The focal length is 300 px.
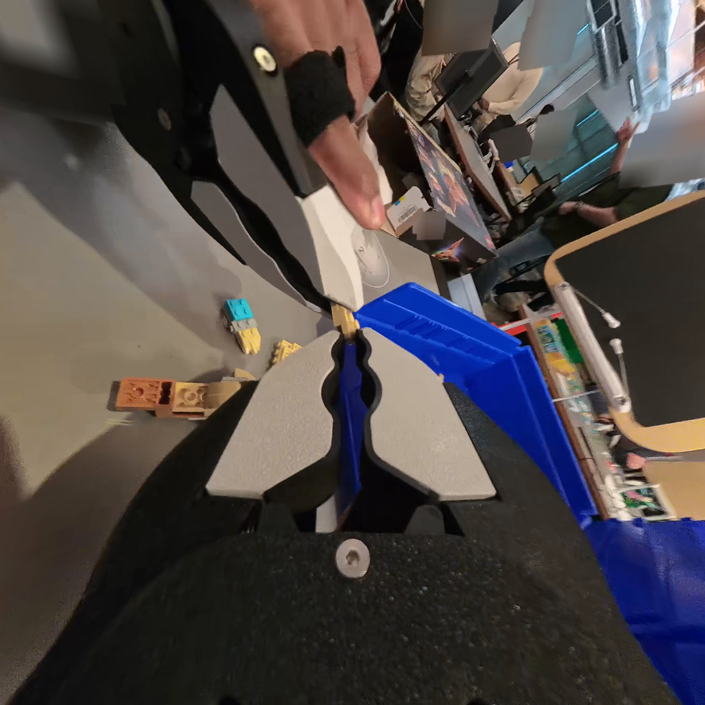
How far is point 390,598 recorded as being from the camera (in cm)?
4.5

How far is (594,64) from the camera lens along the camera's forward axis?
15.718 ft

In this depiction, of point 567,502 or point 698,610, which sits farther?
point 567,502

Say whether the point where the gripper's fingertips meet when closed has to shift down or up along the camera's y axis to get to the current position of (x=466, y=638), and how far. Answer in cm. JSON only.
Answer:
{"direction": "down", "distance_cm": 4.9}

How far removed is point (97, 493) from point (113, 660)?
0.143 metres

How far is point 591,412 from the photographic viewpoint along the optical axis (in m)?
1.779

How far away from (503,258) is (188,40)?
2773 mm

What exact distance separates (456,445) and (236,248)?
0.136 meters

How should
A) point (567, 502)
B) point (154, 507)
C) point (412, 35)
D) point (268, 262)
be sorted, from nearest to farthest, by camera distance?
point (154, 507), point (268, 262), point (567, 502), point (412, 35)

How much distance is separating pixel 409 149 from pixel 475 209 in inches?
7.80

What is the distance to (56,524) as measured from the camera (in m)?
0.132

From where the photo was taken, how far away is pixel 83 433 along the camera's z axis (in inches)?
5.87

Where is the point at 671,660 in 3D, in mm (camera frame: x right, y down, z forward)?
(174, 169, 162)

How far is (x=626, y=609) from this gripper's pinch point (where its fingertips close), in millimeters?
250

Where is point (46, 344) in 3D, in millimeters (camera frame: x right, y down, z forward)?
(-157, -4, 152)

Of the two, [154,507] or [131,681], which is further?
[154,507]

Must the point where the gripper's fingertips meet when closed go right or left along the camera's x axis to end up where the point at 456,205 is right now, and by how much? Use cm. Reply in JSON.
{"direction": "right", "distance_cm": 19.7}

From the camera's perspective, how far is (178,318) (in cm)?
20.3

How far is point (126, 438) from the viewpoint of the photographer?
0.160 m

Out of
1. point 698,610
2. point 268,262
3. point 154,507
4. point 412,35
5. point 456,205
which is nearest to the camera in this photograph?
point 154,507

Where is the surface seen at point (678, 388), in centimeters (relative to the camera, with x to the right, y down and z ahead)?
(43.9, 4.9, 39.9)

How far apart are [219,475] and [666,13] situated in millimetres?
6682

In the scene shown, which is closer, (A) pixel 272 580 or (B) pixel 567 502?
(A) pixel 272 580

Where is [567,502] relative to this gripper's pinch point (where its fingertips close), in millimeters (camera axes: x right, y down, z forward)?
(256, 187, 207)

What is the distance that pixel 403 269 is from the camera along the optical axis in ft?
1.548

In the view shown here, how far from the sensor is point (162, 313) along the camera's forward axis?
0.647 ft

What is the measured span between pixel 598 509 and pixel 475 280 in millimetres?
1923
